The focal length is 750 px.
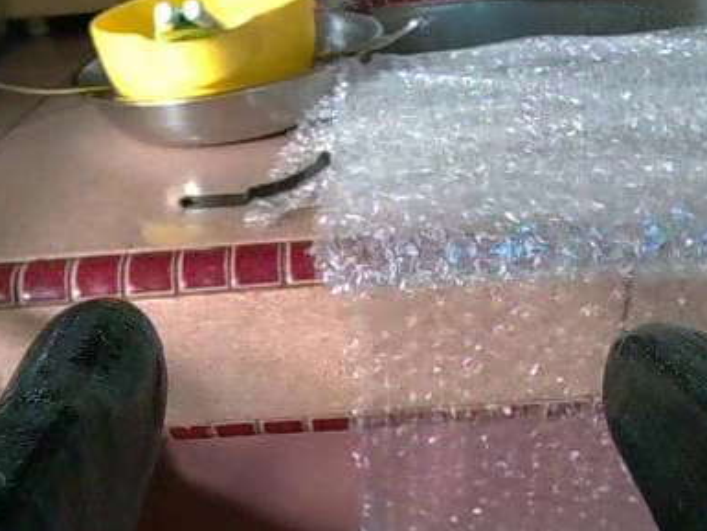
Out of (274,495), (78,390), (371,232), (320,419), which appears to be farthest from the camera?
(274,495)

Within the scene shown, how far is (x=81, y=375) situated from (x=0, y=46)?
59.4 cm

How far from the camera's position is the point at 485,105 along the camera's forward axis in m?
0.34

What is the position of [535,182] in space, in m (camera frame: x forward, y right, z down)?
(0.274, 0.066, -0.030)

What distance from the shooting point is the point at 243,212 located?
304 millimetres

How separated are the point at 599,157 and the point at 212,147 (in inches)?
7.45

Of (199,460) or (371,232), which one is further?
(199,460)

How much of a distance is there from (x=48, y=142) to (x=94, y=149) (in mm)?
37

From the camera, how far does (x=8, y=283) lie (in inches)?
10.91

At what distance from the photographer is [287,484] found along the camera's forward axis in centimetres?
33.6

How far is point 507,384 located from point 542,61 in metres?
0.18

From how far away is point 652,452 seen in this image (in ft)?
0.29

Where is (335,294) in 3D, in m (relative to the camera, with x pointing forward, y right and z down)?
(0.263, -0.006, 0.011)

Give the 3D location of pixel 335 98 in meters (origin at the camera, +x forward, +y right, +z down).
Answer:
(0.369, -0.009, -0.081)

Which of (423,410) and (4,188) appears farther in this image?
(4,188)

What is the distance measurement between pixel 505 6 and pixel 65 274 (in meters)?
0.54

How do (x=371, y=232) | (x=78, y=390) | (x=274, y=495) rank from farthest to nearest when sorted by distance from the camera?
(x=274, y=495), (x=371, y=232), (x=78, y=390)

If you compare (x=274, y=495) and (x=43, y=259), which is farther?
(x=274, y=495)

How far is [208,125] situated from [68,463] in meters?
0.30

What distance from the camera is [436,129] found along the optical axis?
32.0 centimetres

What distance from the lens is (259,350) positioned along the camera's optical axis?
0.916 feet

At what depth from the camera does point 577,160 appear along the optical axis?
283mm

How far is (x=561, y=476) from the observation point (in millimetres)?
322
